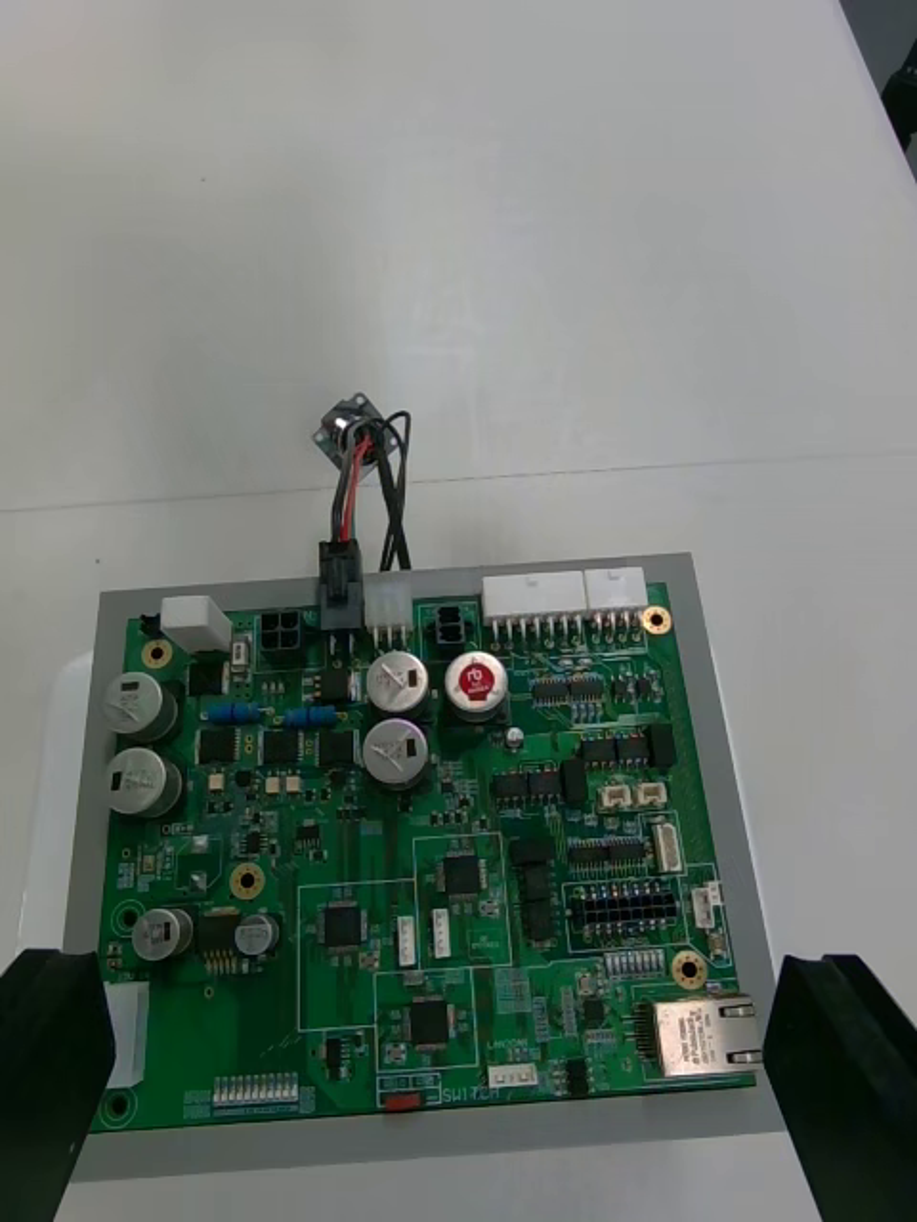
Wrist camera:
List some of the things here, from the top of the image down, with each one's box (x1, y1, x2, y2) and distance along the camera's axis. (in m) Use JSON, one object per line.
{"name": "metal connector with wires", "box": [313, 393, 411, 632], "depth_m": 0.325}
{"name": "gray rectangular plate", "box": [65, 554, 783, 1180], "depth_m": 0.191}
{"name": "green circuit board", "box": [94, 584, 755, 1132], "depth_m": 0.208}

